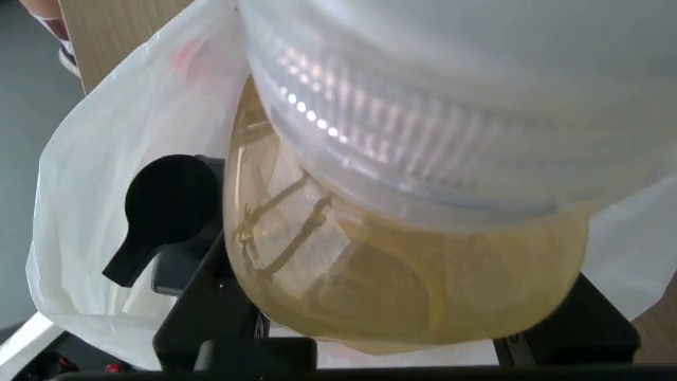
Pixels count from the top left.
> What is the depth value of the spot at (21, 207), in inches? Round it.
31 in
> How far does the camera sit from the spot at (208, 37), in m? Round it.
0.18 m
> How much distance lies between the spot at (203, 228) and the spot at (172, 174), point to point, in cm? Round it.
2 cm
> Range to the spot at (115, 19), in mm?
244 mm
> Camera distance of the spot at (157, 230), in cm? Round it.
11 cm
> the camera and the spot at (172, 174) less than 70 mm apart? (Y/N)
N
